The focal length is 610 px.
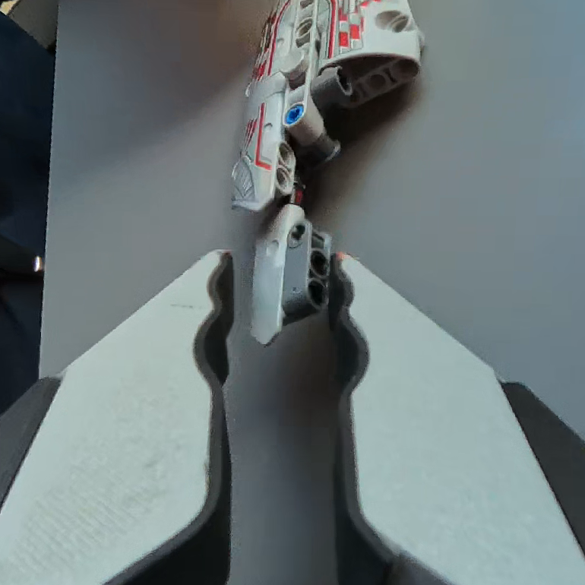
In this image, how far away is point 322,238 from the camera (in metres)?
0.145

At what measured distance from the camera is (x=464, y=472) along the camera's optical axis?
0.258 feet

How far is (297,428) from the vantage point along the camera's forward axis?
0.511 ft

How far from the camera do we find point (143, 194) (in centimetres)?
22.8

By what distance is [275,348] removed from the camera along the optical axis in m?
0.168

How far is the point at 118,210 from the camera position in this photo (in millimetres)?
236

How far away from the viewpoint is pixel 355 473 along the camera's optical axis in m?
0.078

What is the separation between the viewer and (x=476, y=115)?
0.477ft

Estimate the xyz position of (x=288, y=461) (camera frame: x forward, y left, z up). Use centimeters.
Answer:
(15.5, 0.1, -4.4)

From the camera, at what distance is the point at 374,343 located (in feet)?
0.338
